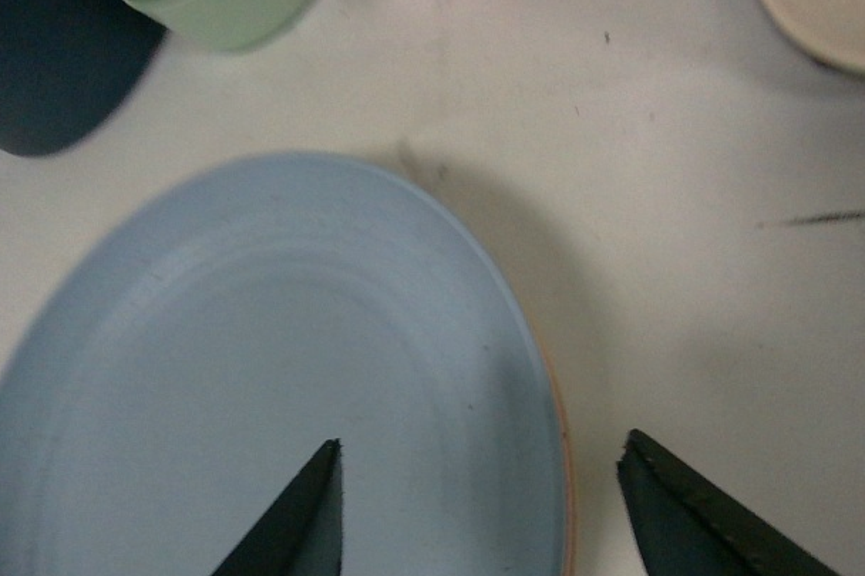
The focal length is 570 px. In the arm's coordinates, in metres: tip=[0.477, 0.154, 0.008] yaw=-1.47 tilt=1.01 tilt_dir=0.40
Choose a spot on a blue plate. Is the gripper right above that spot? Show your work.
Blue plate: at (298, 302)
Spot straight below the gripper: (522, 482)
Gap right in the picture ≈ -0.085 m
Gap up in the picture ≈ 0.072 m
Picture right, in the arm's axes = (cos(yaw), sin(yaw)) = (cos(-1.47), sin(-1.47)) = (0.101, -0.995)
Picture up, in the arm's axes = (-sin(yaw), cos(yaw)) = (0.995, 0.101)
Move = gap right * picture right + gap up * picture up = -0.085 * (0.101, -0.995) + 0.072 * (0.995, 0.101) = (0.063, 0.092) m
Target = tip + move = (0.477, 0.154) + (0.063, 0.092) = (0.540, 0.246) m
Length of the move = sqrt(0.063^2 + 0.092^2) = 0.112 m
Lined up (within 0.02 m)? 0.112 >= 0.02, so no
